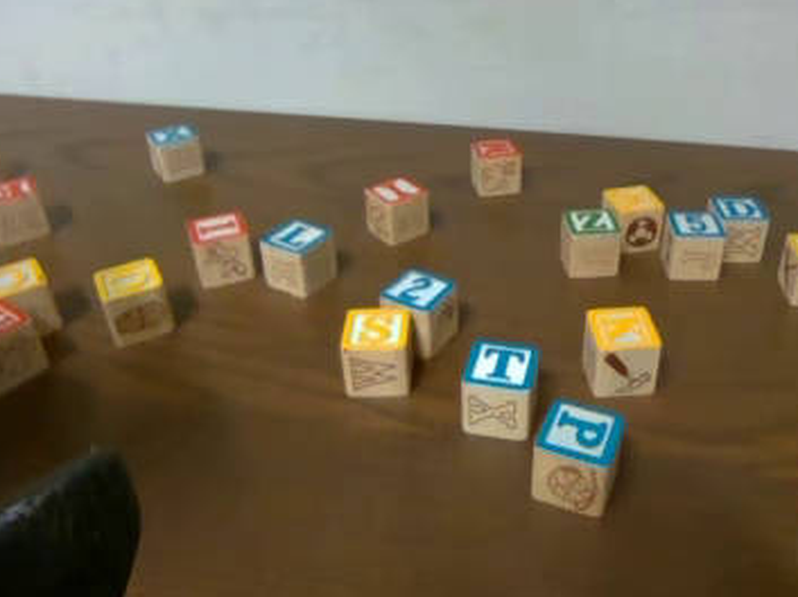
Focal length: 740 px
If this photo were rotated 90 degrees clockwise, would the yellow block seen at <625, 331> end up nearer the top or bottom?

bottom

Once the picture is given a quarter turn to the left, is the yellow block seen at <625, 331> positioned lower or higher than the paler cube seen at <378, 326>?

higher

